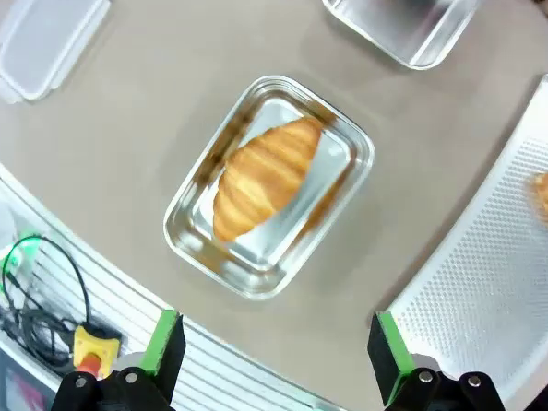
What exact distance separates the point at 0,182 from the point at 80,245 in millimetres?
234

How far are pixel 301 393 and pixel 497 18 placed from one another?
661 mm

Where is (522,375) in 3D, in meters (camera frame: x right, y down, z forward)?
(0.391, 0.264, 0.370)

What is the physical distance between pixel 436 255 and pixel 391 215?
2.95 inches

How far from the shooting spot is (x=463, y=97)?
315 millimetres

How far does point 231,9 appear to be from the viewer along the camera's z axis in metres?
0.31

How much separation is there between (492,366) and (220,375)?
453 millimetres

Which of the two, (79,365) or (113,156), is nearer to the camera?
(113,156)

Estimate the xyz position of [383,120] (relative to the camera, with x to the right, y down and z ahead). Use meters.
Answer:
(0.112, -0.088, 0.324)

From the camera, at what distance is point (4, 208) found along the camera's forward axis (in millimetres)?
485

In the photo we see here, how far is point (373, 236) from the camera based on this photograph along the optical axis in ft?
1.14

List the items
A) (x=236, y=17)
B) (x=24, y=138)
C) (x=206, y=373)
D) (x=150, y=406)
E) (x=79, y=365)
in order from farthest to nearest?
(x=206, y=373)
(x=79, y=365)
(x=24, y=138)
(x=236, y=17)
(x=150, y=406)

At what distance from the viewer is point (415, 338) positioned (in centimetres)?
36.6

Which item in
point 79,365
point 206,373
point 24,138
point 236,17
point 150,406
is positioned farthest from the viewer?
point 206,373

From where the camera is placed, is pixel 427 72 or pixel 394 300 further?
pixel 394 300

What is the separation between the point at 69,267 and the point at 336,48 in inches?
21.39

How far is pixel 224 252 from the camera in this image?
34.5 cm

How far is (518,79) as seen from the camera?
0.31 metres

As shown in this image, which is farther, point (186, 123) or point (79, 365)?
point (79, 365)

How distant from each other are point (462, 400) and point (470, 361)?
0.40m

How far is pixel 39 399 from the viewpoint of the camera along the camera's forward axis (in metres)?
0.51

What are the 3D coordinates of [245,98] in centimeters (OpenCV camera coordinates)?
(-2.4, -9.1, 27.3)

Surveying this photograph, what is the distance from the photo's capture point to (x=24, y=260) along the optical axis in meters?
0.50
